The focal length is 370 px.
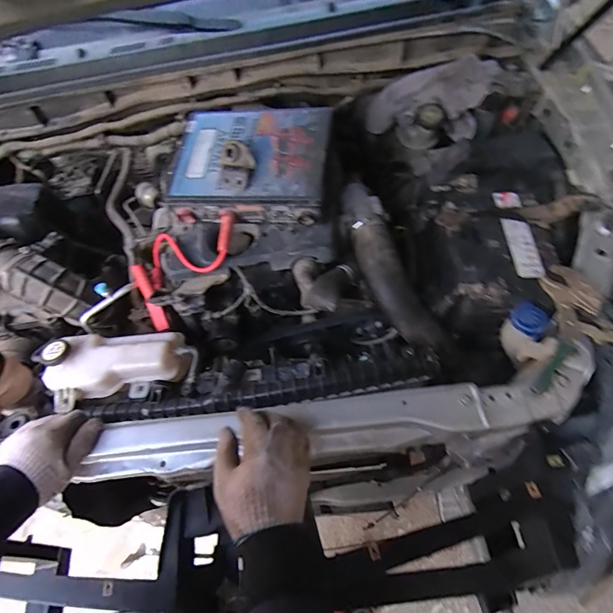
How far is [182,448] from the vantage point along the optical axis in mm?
530

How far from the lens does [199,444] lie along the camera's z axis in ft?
1.732

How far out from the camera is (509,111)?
0.825 meters

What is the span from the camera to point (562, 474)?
1.637ft

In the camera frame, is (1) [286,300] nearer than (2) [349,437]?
No

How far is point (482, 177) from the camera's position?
72.8 centimetres

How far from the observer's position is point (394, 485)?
32.44 inches

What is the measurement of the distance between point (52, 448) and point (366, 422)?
43.5cm

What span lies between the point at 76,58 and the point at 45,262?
0.546 meters

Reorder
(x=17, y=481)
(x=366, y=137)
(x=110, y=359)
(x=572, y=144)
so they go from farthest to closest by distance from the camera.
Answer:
1. (x=366, y=137)
2. (x=572, y=144)
3. (x=110, y=359)
4. (x=17, y=481)

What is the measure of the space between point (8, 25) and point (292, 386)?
2.797 feet

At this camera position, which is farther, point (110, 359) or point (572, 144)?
point (572, 144)

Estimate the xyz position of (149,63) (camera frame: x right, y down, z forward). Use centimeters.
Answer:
(-34.0, -52.7, 79.9)

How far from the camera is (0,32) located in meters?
0.716

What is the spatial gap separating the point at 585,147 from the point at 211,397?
822 millimetres

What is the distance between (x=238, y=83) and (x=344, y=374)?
674 millimetres

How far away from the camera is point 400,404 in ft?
1.695

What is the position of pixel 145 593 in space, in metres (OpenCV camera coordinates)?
(-0.212, 0.379, 0.487)

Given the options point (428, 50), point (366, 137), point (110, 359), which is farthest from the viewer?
point (366, 137)

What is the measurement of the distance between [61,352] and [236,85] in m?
0.653

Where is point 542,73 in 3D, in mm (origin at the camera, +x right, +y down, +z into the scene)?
(498, -491, 777)

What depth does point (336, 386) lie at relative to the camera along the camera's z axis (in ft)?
1.937

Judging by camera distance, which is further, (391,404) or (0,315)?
(0,315)
